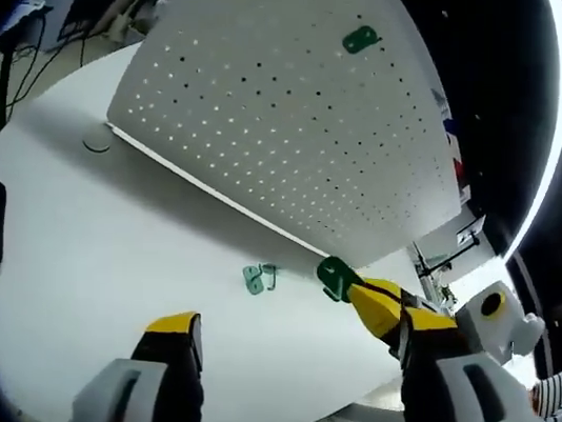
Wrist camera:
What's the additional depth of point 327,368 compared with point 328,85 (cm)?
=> It's 9.1 cm deeper.
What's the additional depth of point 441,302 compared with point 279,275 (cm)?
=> It's 231.0 cm deeper.
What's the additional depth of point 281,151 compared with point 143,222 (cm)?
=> It's 7.0 cm deeper.
